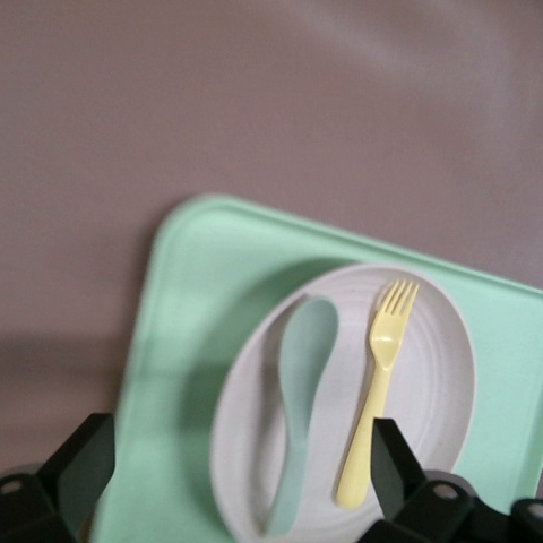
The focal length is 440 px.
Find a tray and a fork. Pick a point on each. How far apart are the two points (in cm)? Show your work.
Tray: at (230, 257), depth: about 24.6 cm
Fork: at (388, 325), depth: about 28.9 cm
Difference in the image plane: about 10.9 cm
Depth difference = 28.9 - 24.6 = 4.3 cm
Straight-line distance = sqrt(difference in the image plane^2 + depth difference^2) = sqrt(10.9^2 + 4.3^2) = 11.7 cm
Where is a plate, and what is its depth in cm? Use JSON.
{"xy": [431, 393], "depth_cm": 31.8}
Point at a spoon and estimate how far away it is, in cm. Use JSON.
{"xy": [310, 330], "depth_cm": 25.2}
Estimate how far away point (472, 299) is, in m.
0.34
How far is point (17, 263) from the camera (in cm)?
20.9
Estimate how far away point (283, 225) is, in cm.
26.0
